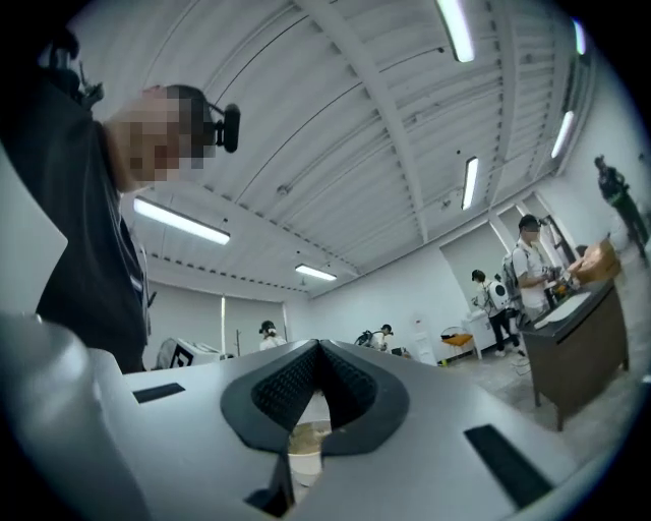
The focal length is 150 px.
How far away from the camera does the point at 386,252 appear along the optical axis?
11.851 feet

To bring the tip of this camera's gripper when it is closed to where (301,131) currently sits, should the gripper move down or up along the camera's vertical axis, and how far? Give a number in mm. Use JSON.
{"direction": "up", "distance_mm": 1262}

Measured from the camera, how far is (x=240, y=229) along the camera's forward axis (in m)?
2.008

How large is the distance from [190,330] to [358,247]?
12.080 ft

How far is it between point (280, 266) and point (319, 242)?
1029 mm

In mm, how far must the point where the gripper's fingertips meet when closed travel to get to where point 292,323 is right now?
4221

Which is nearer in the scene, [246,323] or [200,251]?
[200,251]

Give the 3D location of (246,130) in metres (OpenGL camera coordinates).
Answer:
(-0.653, 1.168, -0.988)

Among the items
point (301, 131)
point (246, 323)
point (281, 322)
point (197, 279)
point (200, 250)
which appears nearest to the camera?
point (301, 131)

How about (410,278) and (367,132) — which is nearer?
(367,132)

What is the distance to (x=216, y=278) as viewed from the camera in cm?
284.8

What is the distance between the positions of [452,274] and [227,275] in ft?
16.043

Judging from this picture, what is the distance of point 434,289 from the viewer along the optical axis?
2.929m

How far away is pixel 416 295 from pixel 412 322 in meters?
0.619

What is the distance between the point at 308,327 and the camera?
4306 millimetres

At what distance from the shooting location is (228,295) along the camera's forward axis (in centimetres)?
304.3

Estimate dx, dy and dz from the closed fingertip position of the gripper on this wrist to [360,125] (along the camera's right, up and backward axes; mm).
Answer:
(365, 1381, -1023)

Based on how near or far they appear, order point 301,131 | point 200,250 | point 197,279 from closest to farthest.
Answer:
point 301,131, point 200,250, point 197,279

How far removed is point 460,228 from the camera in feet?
9.433

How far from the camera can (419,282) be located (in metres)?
3.174

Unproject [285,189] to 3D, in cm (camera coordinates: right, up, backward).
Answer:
(-42.7, 87.7, -162.7)

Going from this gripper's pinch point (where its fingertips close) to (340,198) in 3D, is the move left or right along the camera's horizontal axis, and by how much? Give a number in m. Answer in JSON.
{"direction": "right", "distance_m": 0.240}

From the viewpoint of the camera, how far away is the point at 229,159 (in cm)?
116.1

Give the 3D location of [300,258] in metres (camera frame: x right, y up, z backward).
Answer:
(-0.444, 0.147, -3.062)

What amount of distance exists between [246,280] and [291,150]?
2.981m

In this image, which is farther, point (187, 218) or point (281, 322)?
point (281, 322)

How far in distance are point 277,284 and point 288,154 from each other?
3214 millimetres
